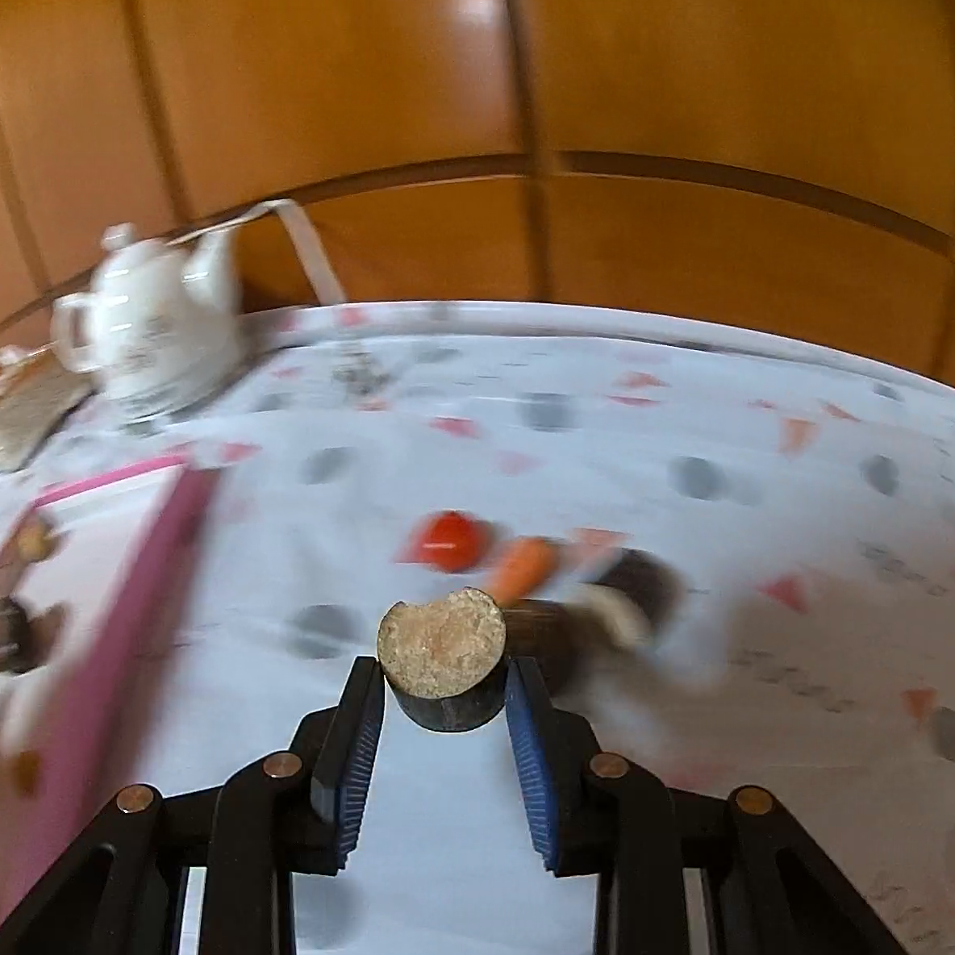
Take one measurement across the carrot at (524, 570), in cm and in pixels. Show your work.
Actual size ≈ 2.1 cm
Edge pixels: (504, 550), (539, 585)
Apparent size = sqrt((539 - 504)^2 + (585 - 550)^2) = 49 px
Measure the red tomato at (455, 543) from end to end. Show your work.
Actual size ≈ 2.8 cm
Edge pixels: (424, 528), (481, 556)
Apparent size = sqrt((481 - 424)^2 + (556 - 528)^2) = 64 px
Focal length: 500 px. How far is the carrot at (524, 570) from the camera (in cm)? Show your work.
Distance from the camera = focal length * actual size / apparent size = 500 * 2.1 / 49 = 21.4 cm
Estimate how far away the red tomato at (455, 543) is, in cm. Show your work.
Distance from the camera = focal length * actual size / apparent size = 500 * 2.8 / 64 = 21.9 cm
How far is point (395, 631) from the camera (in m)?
0.124
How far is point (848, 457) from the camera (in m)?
0.231
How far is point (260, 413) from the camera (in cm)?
35.1
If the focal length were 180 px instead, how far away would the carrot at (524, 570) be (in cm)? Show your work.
Distance from the camera = focal length * actual size / apparent size = 180 * 2.1 / 49 = 7.7 cm
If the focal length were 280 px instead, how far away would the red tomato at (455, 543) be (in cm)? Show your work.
Distance from the camera = focal length * actual size / apparent size = 280 * 2.8 / 64 = 12.2 cm
